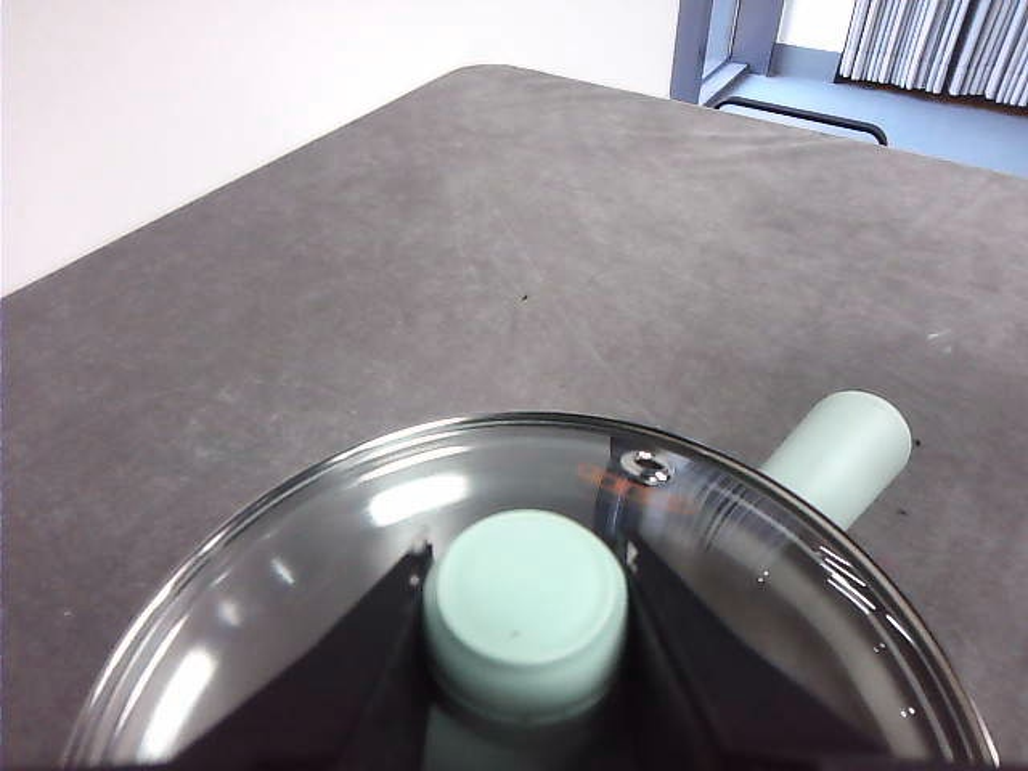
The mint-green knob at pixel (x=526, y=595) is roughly 2.6 cm across.
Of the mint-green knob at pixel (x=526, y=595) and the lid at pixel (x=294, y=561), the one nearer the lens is the mint-green knob.
